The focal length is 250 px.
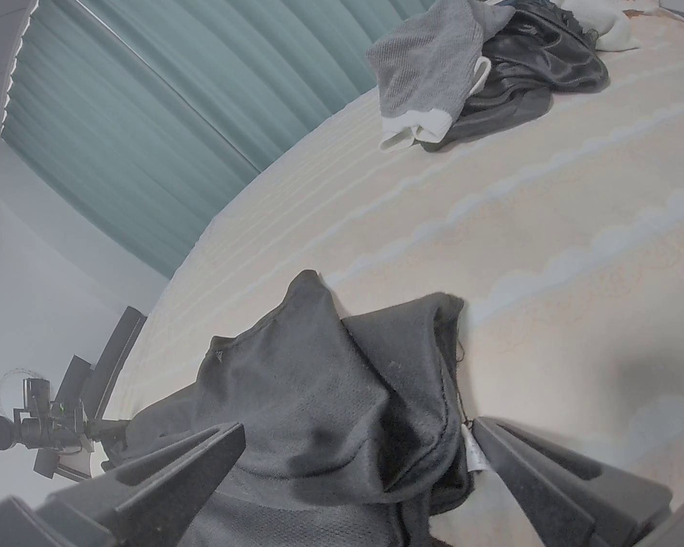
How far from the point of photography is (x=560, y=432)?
5.8 centimetres

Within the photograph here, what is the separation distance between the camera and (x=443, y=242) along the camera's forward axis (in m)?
0.153

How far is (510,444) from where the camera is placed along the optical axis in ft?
0.186

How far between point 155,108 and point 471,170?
197.7 centimetres

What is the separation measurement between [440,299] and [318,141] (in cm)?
78.7

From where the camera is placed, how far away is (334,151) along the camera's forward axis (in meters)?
0.496

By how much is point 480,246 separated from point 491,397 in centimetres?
8.4

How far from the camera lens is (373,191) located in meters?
0.262

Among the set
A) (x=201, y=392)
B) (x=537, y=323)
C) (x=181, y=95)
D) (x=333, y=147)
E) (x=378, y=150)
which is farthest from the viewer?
(x=181, y=95)

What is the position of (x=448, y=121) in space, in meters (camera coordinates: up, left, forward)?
(0.142, -0.096, 0.203)

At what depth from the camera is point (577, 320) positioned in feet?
0.249

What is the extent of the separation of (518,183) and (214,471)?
218 mm

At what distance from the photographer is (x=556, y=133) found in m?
0.145

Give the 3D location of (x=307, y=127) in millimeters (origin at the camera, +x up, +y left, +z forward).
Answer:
(866, 207, 1380)

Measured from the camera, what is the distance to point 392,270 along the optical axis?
0.546 feet

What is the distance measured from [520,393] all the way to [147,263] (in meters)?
2.899

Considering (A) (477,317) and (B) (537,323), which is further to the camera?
(A) (477,317)

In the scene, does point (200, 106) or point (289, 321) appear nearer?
point (289, 321)

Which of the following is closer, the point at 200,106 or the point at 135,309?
the point at 200,106

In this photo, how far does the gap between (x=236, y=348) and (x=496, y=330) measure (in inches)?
8.01

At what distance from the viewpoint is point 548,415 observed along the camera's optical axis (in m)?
0.064

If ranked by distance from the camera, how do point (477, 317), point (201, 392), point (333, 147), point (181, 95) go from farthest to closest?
1. point (181, 95)
2. point (333, 147)
3. point (201, 392)
4. point (477, 317)

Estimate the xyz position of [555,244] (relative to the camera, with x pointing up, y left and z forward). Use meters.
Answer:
(0.017, -0.107, 0.102)
